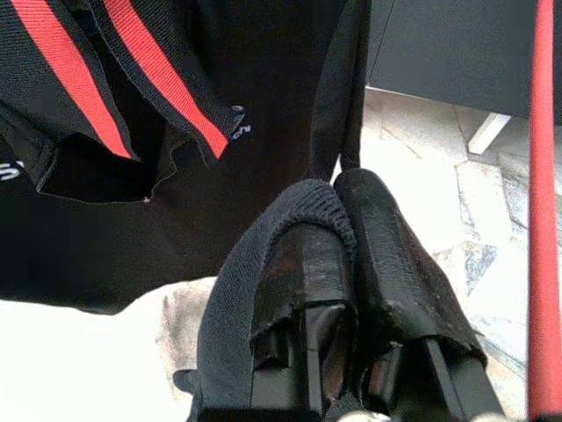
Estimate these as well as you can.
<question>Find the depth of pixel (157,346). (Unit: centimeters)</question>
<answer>70.8</answer>
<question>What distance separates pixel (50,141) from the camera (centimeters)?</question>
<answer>19.8</answer>
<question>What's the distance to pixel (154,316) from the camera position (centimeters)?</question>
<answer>74.3</answer>
